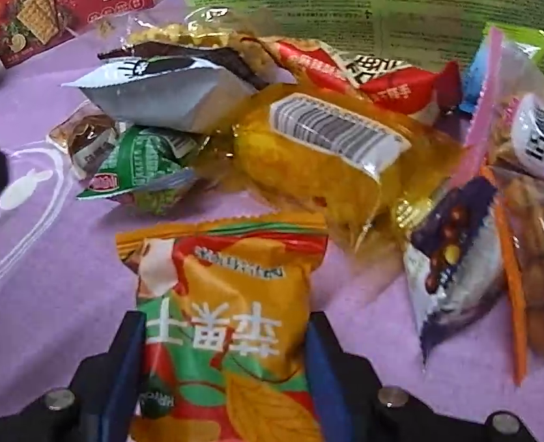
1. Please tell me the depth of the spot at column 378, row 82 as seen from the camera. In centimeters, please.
~14.9 cm
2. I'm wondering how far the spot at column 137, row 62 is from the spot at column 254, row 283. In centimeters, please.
~11.3 cm
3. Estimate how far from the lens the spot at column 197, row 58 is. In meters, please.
~0.151 m
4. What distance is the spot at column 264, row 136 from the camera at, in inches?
~6.0 in
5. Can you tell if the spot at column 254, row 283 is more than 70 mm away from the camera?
Yes
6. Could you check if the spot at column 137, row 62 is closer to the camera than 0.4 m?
Yes
